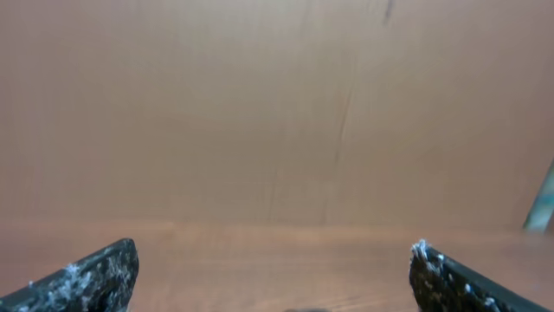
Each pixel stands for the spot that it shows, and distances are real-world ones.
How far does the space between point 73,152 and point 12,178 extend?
126 mm

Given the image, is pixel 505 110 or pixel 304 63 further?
pixel 505 110

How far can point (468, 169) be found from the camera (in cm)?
78.7

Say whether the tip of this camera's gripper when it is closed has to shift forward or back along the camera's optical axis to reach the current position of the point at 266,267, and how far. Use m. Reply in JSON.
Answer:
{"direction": "forward", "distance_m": 0.445}

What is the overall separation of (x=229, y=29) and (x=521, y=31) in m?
0.719

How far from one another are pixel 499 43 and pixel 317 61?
479 millimetres

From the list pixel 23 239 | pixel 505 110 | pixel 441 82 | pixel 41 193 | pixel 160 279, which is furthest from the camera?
pixel 505 110

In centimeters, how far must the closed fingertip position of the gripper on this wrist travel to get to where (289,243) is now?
56.0

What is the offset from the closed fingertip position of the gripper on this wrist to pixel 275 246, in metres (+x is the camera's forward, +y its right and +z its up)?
(0.517, -0.004, -0.162)

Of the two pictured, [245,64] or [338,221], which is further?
[338,221]

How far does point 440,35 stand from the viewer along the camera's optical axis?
661mm

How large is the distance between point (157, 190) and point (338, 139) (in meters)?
0.437

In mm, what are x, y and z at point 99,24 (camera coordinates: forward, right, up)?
(526, -336, 249)

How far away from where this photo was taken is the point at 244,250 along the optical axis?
58.6cm

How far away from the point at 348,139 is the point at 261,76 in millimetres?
260

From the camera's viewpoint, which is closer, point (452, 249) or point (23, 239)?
point (23, 239)

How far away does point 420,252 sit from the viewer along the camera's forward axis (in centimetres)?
9.0

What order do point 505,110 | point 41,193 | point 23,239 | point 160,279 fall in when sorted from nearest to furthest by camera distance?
1. point 160,279
2. point 23,239
3. point 41,193
4. point 505,110

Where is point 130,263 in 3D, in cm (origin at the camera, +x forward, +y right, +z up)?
(9.0, -4.8, -3.4)

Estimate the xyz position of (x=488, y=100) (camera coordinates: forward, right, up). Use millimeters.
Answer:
(741, 561, 148)

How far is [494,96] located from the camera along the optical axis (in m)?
0.741

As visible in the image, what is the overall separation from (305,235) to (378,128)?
0.318 metres

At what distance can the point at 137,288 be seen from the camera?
17.62 inches

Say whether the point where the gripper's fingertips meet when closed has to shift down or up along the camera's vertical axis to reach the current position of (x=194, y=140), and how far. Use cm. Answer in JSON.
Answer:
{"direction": "up", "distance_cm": 6.9}

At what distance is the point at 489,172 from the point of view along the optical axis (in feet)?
2.642

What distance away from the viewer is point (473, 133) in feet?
2.494

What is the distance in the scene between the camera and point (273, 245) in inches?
24.22
